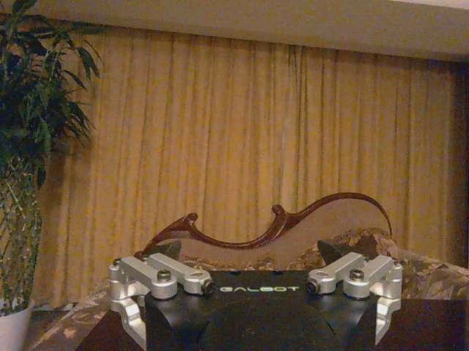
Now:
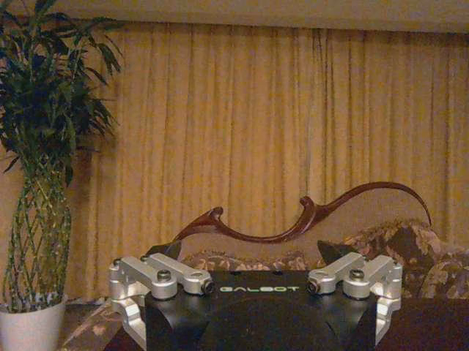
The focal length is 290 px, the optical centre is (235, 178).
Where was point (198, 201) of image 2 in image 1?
[173, 207]
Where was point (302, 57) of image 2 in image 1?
[278, 71]
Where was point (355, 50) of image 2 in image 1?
[327, 68]
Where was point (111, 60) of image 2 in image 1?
[89, 63]
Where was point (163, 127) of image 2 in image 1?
[140, 132]
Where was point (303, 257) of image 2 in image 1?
[273, 262]
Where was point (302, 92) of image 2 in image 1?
[277, 104]
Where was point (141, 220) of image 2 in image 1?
[115, 224]
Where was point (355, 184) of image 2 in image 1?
[323, 194]
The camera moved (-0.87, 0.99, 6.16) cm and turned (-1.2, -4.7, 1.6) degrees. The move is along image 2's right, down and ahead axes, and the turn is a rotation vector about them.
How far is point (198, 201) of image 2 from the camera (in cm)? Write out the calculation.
Same point in image 1: (173, 207)
Lens distortion: small
Without the rotation = (173, 207) rotated by (1.2, 4.7, -1.6) degrees = (198, 202)
Disparity in y = 202 - 201 = 1 px, too small to triangulate
Estimated depth ≈ 235.2 cm
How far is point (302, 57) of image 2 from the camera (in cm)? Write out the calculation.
Same point in image 1: (278, 71)
Lens distortion: small
Without the rotation = (278, 71) rotated by (1.2, 4.7, -1.6) degrees = (300, 61)
Disparity in y = 61 - 57 = 4 px, too small to triangulate
Estimated depth ≈ 237.3 cm
